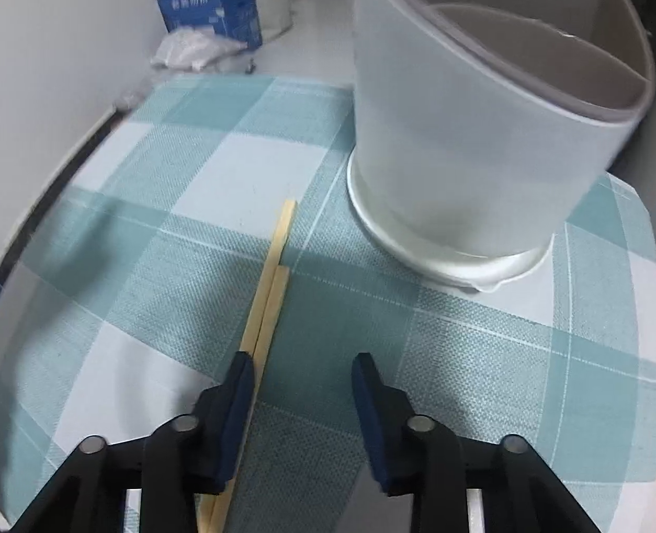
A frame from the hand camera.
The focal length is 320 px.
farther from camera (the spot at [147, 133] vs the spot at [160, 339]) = the spot at [147, 133]
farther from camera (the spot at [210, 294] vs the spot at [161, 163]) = the spot at [161, 163]
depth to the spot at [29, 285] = 5.6 inches
